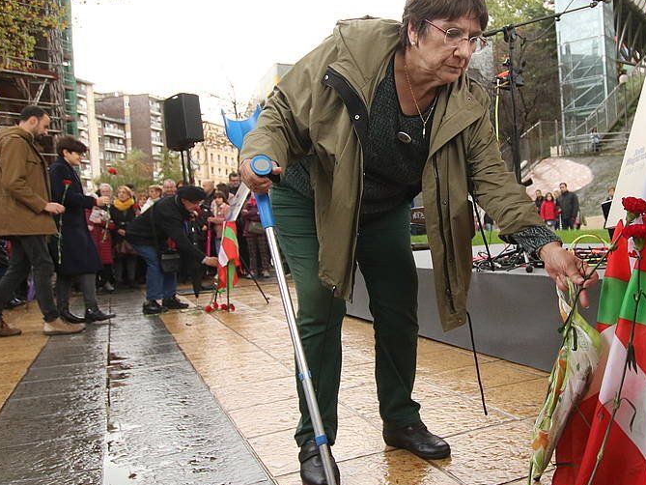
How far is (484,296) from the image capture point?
4.30 metres

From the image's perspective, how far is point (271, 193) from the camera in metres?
2.63

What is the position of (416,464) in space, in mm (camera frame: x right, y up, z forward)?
(367, -854, 2604)

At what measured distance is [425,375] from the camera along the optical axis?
4.07 metres

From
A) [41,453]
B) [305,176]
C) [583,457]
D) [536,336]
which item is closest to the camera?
[583,457]

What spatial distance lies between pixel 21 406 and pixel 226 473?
74.8 inches

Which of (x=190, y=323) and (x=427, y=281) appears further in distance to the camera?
(x=190, y=323)

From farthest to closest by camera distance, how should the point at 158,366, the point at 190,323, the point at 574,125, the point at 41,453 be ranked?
the point at 574,125 > the point at 190,323 > the point at 158,366 > the point at 41,453

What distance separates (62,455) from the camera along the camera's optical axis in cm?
305

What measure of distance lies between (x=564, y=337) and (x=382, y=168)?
34.8 inches

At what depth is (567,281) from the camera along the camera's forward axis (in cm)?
186

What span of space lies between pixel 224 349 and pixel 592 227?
20.7 m

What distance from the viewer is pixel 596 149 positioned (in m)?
28.9

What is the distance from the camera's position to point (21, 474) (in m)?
2.85

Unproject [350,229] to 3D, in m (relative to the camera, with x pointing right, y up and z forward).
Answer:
(0.10, 0.05, 2.28)

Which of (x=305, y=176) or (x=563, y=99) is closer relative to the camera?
(x=305, y=176)

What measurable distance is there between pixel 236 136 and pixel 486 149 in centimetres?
126

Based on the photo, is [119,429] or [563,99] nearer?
[119,429]

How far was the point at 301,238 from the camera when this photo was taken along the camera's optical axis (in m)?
2.53

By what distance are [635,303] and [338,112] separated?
3.79ft

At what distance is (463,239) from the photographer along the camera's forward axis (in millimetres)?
2314

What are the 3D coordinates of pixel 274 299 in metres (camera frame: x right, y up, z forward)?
(-0.63, -0.76, 9.03)

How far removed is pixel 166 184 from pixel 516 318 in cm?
587
